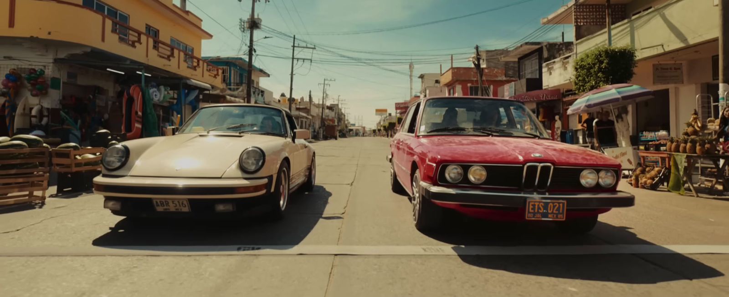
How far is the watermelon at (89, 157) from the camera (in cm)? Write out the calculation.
Opposite edges: (78, 156), (101, 155)
Actual span ≈ 38.7 cm
Span in the image = √((101 - 78)² + (156 - 155)²) = 23 px
Focal length ≈ 390 px
Depth = focal length · actual span / span in the image = 390 · 38.7 / 23 = 656.2 cm
